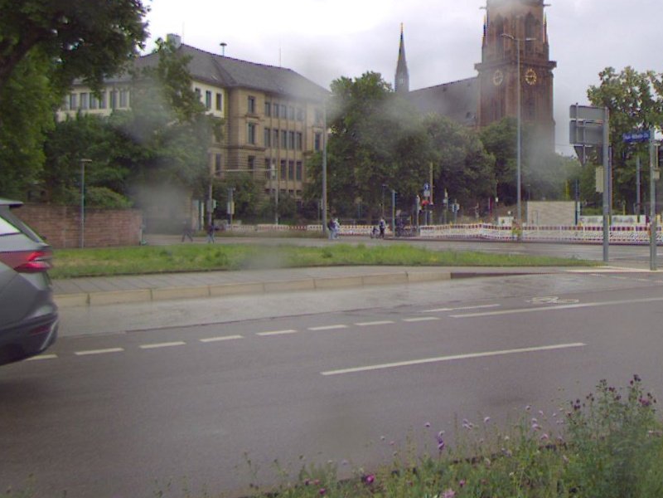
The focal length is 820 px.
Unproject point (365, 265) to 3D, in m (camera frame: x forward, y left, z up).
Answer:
(16.46, -0.71, -0.31)

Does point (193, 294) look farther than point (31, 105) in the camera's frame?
No

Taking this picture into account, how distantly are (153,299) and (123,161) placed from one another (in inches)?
1828

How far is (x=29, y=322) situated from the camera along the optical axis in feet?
21.4

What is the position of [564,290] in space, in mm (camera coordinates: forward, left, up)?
(12989, -3808, -661)

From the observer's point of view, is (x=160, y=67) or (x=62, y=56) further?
(x=160, y=67)

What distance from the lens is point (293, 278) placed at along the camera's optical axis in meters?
15.6

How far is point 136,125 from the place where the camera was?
6056cm

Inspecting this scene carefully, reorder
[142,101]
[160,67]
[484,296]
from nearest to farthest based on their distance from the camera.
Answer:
[484,296] → [142,101] → [160,67]

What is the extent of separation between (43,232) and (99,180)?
5701 centimetres

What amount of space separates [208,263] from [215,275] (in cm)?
237

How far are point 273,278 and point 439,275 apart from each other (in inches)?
139

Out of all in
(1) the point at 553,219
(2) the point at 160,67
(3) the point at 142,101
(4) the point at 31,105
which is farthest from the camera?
(2) the point at 160,67

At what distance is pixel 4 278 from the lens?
6452mm

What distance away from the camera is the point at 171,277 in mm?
15139

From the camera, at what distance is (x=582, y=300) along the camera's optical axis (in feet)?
38.7

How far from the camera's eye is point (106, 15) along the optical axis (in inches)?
771

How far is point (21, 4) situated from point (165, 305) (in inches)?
323

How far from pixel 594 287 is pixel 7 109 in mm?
31025

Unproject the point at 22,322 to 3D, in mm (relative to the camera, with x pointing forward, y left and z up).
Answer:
(6541, 2300, -519)

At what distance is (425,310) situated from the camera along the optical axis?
1129cm

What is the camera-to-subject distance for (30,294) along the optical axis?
670cm

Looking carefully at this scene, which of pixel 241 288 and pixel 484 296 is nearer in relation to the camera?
pixel 484 296
